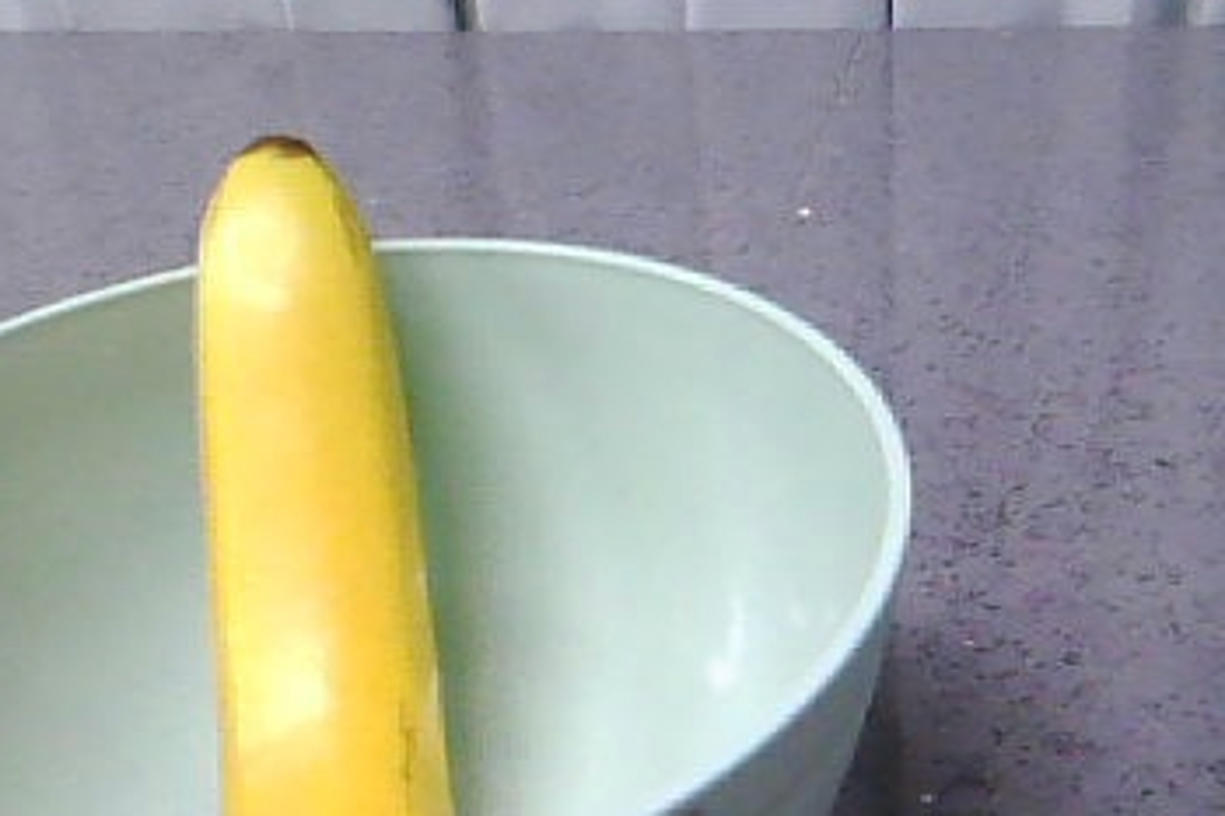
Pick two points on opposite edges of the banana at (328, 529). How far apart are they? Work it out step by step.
Physical span: about 3.8 cm
Edge pixels: (209, 536), (419, 525)
Span in the image = sqrt((419 - 209)^2 + (536 - 525)^2) = 210 px
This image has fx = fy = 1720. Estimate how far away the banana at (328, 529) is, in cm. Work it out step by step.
Depth = focal length * physical span / span in the image = 1720 * 3.8 / 210 = 31.1 cm
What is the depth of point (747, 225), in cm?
58.7
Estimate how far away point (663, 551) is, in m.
0.348
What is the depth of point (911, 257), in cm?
55.7
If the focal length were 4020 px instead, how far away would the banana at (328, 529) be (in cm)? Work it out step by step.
Depth = focal length * physical span / span in the image = 4020 * 3.8 / 210 = 72.7 cm
